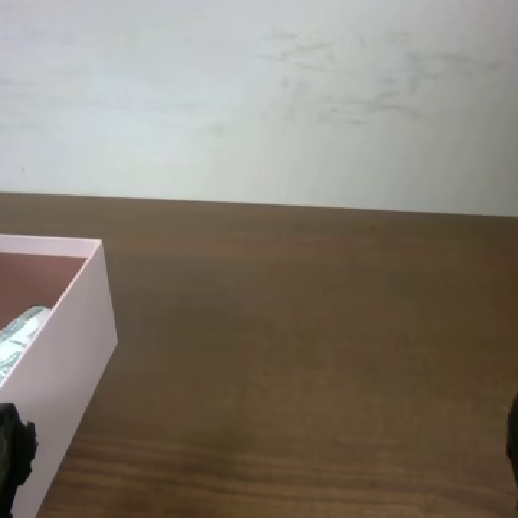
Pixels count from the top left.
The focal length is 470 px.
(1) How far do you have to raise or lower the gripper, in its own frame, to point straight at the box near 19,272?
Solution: down 8.1 centimeters
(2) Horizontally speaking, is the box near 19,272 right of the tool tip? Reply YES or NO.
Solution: NO
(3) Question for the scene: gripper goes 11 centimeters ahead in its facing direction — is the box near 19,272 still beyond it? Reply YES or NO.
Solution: YES
